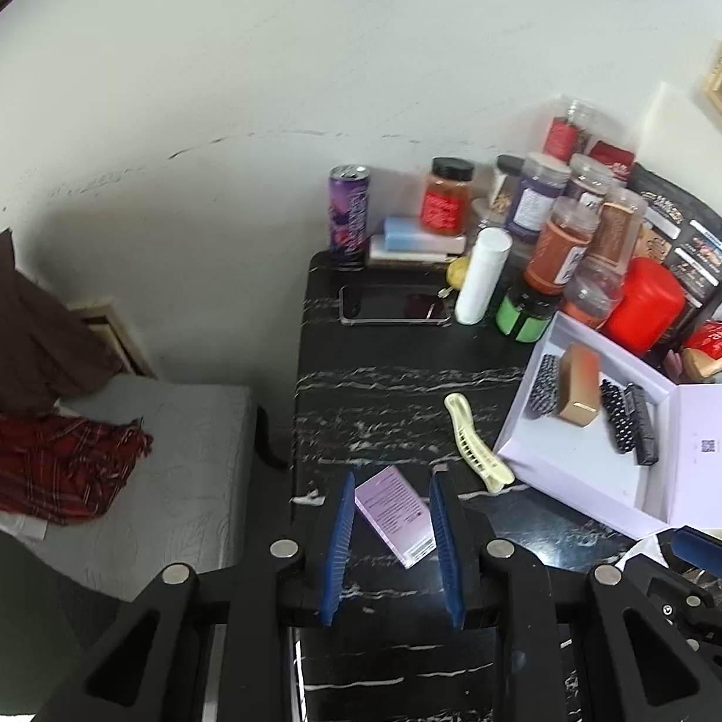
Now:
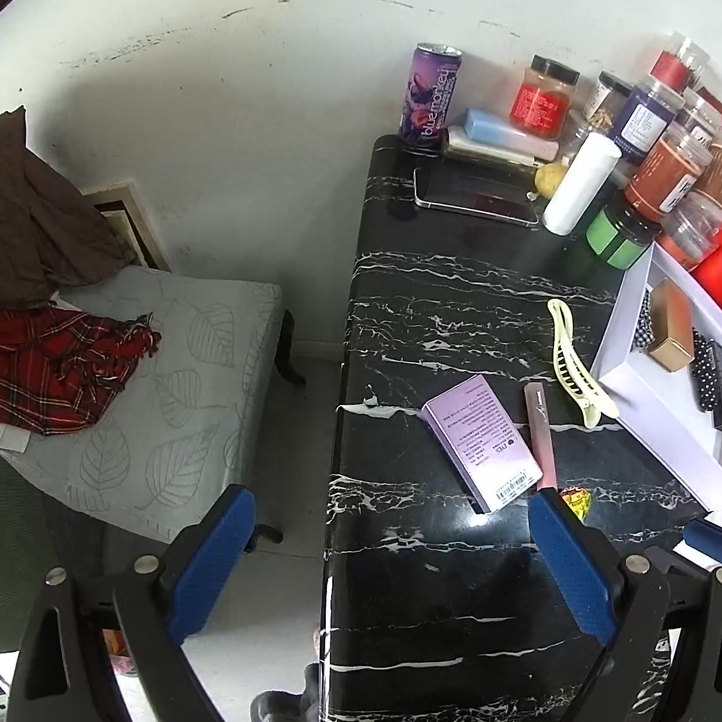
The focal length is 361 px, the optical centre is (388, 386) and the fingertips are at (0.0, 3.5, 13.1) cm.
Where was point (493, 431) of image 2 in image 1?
[405, 507]
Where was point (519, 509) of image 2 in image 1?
[434, 563]
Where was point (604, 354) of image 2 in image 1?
[505, 429]
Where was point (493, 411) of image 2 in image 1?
[403, 493]
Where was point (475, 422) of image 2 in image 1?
[389, 502]
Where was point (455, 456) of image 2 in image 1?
[378, 528]
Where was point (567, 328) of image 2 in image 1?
[466, 415]
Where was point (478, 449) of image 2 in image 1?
[393, 522]
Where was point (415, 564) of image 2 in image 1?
[356, 608]
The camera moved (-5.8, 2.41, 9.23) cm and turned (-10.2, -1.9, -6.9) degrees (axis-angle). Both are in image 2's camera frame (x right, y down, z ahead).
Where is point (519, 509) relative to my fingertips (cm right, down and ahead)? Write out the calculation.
In image 1: (434, 563)
Lens distortion: too large to triangulate
Depth by eye ≈ 24.1 cm
Right of the camera ≈ 9.6 cm
Down from the camera ≈ 9.0 cm
From the fingertips = (right, down, depth) − fingertips = (9.6, 9.0, 24.1) − (0.0, 3.5, 13.1) = (9.6, 5.5, 11.0) cm
Is that point where the fingertips would close? no
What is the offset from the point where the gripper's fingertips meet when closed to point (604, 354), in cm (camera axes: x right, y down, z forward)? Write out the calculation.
In image 1: (505, 429)
Lens distortion: too large to triangulate
Depth by eye ≈ 28.4 cm
Right of the camera ≈ 19.6 cm
Down from the camera ≈ -2.9 cm
From the fingertips = (right, down, depth) − fingertips = (19.6, -2.9, 28.4) − (0.0, 3.5, 13.1) = (19.6, -6.4, 15.3) cm
Is that point where the fingertips would close? no
